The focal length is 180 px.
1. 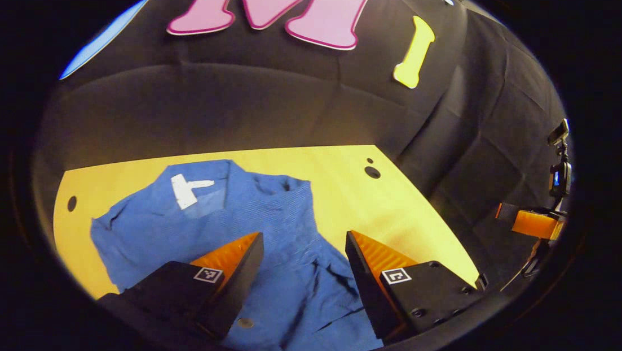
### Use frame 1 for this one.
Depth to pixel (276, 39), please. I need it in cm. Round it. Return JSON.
{"value_cm": 22}

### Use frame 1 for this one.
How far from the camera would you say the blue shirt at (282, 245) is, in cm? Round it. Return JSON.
{"value_cm": 26}

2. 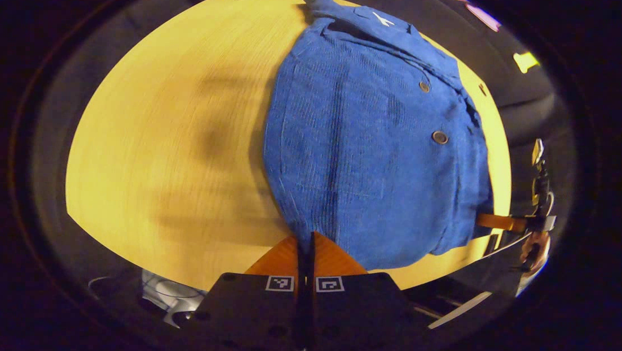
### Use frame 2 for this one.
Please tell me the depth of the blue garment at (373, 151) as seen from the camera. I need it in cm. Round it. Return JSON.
{"value_cm": 16}

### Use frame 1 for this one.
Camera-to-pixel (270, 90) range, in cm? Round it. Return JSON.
{"value_cm": 30}

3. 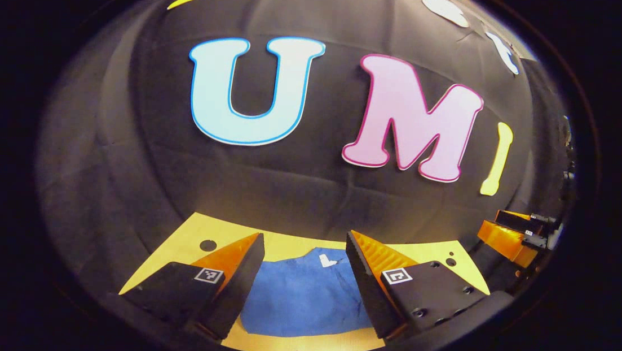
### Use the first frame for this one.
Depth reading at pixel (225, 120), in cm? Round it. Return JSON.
{"value_cm": 33}

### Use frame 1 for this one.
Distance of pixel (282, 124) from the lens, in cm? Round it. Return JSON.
{"value_cm": 38}

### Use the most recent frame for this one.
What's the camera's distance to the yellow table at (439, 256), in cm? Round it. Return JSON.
{"value_cm": 50}

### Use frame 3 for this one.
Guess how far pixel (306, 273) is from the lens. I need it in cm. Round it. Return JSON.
{"value_cm": 46}

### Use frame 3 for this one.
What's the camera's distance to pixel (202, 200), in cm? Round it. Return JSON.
{"value_cm": 55}

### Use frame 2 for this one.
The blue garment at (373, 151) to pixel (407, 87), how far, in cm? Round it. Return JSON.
{"value_cm": 12}

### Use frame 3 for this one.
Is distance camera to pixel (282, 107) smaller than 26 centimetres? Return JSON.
{"value": false}

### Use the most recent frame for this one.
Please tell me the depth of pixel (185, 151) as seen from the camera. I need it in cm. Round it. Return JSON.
{"value_cm": 46}

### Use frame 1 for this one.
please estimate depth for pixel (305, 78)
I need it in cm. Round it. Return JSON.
{"value_cm": 30}

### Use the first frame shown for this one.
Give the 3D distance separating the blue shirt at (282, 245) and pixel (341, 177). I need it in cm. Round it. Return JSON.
{"value_cm": 25}

